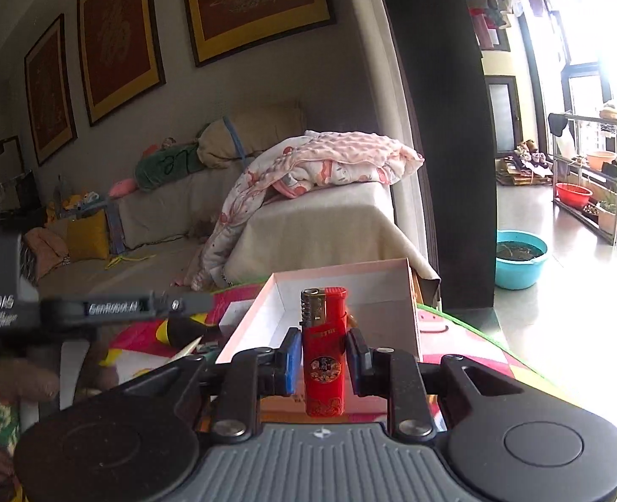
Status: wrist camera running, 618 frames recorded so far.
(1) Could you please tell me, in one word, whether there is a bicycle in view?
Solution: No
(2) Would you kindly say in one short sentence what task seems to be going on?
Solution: A gripper seems to be picking up a red lighter or placing it in a box.
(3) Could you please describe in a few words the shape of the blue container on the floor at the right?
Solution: Round, like a bowl
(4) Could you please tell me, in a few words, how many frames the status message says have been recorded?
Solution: 618 frames
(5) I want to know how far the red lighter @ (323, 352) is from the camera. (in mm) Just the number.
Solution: 124
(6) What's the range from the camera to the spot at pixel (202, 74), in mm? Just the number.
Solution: 1303
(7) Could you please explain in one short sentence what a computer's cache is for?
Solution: A cache keeps frequently used data close at hand so it can be accessed faster.
